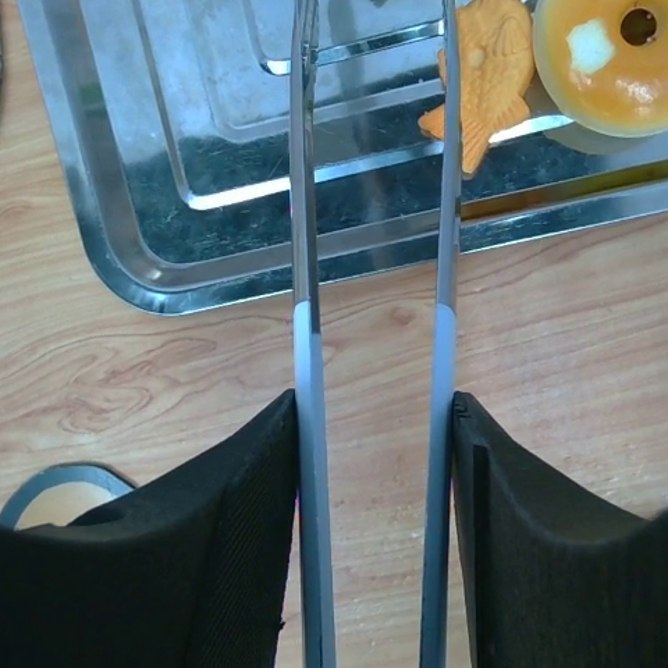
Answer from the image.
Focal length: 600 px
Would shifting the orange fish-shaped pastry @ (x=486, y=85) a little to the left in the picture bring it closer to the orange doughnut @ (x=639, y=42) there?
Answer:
No
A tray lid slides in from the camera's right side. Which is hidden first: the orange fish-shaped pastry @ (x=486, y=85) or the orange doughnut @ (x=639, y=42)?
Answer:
The orange doughnut
